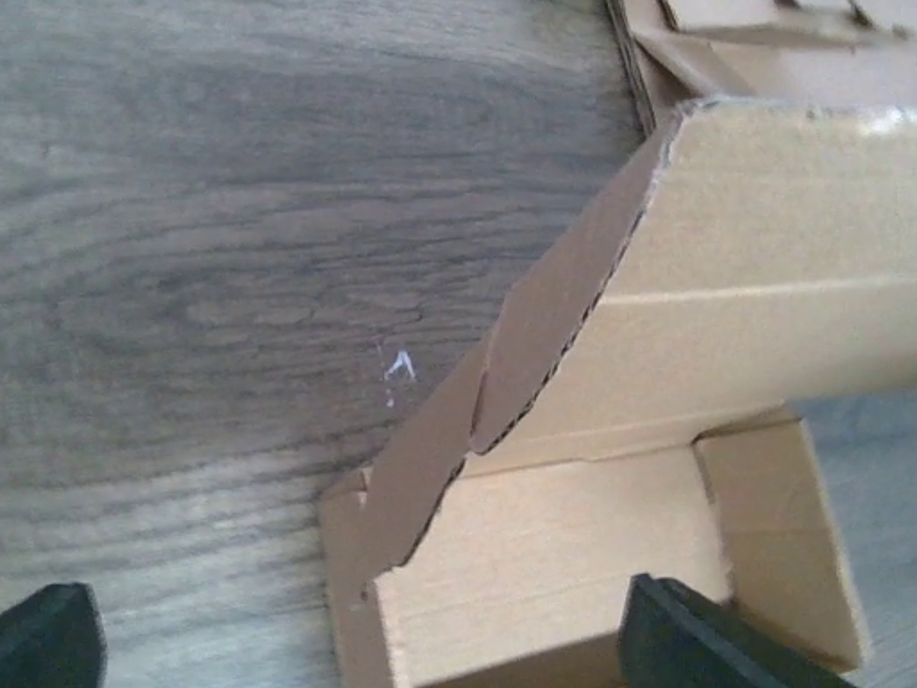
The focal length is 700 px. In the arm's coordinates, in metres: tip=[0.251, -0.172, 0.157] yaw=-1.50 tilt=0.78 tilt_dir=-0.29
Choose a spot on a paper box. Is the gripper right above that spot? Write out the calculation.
Paper box: pixel (614, 436)
Where the gripper would land: (215, 594)
Offset right in the picture ≈ 0.139 m
Offset up in the picture ≈ 0.053 m
Picture right, in the arm's axes = (cos(yaw), sin(yaw)) = (cos(-1.50), sin(-1.50)) = (0.071, -0.997)
Picture up, in the arm's axes = (-sin(yaw), cos(yaw)) = (0.997, 0.071)
Move = offset right × picture right + offset up × picture up = 0.139 × (0.071, -0.997) + 0.053 × (0.997, 0.071) = (0.063, -0.135) m
New position = tip + move = (0.251, -0.172) + (0.063, -0.135) = (0.314, -0.307) m
Distance to move = √(0.063² + (-0.135)²) = 0.149 m
Lined up (within 0.02 m)? 0.149 ≥ 0.02, so no
